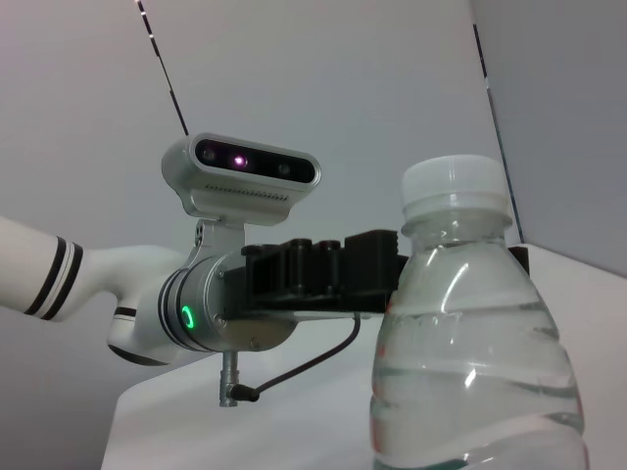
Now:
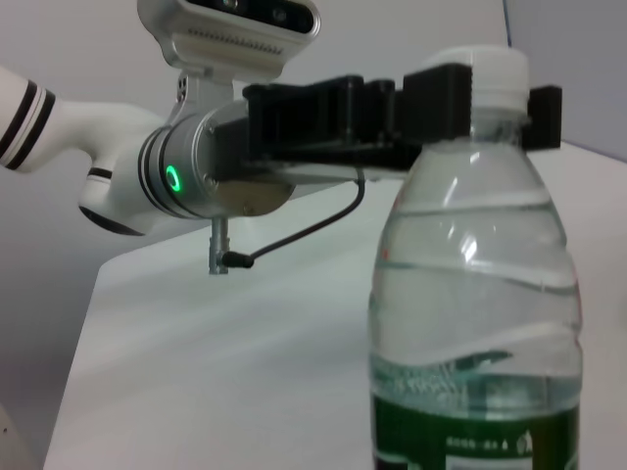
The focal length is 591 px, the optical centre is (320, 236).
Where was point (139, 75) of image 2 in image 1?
[161, 209]
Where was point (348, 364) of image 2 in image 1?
out of view
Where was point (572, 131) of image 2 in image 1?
[575, 247]
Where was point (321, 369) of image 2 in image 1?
out of view
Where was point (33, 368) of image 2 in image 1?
out of view
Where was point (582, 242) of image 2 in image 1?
[592, 366]
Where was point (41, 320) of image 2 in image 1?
[60, 449]
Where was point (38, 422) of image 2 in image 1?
out of view
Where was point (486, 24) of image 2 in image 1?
[484, 149]
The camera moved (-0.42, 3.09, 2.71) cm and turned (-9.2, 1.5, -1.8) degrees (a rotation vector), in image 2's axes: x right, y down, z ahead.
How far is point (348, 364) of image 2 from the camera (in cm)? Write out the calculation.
Same point in image 1: out of view, so can't triangulate
Depth ~ 44.1 cm
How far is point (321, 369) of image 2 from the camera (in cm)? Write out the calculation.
Same point in image 1: out of view, so can't triangulate
Depth ~ 44.2 cm
